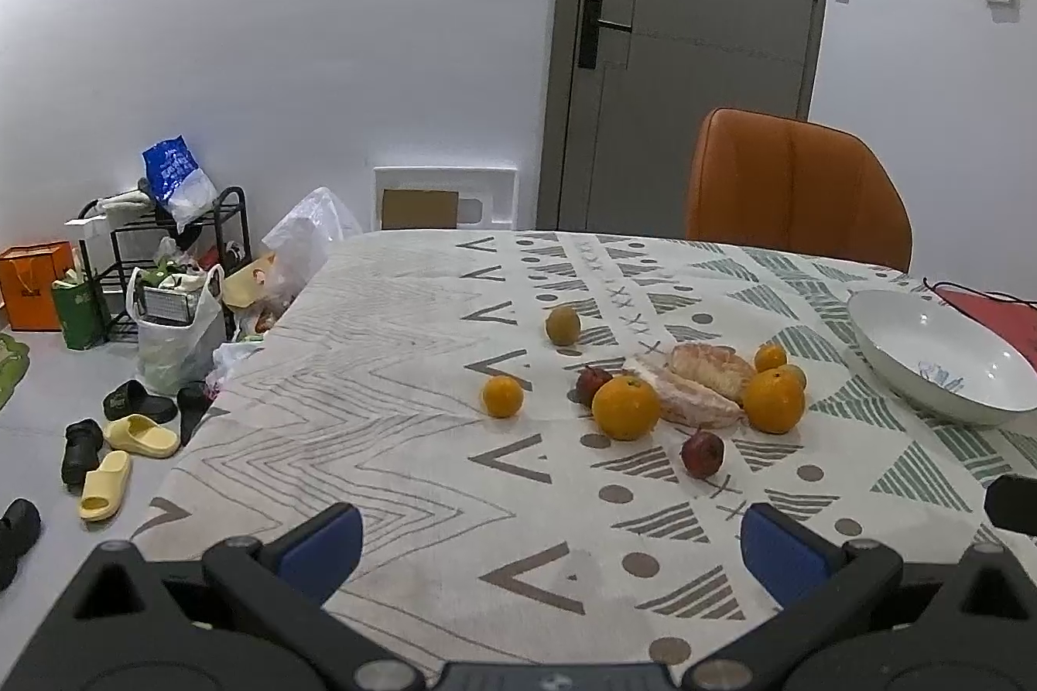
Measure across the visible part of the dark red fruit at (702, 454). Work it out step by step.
Real size ≈ 2.6 cm
Edges: (695, 478), (709, 432)
Size in the image = √((709 - 695)² + (478 - 432)²) = 48 px
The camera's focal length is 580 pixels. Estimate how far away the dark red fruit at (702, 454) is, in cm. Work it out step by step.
Depth = focal length · real size / size in the image = 580 · 2.6 / 48 = 31.4 cm
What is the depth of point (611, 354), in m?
0.411
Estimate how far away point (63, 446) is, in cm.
118.6
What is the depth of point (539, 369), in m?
0.383
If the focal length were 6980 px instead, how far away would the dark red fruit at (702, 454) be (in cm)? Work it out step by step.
Depth = focal length · real size / size in the image = 6980 · 2.6 / 48 = 378.1 cm
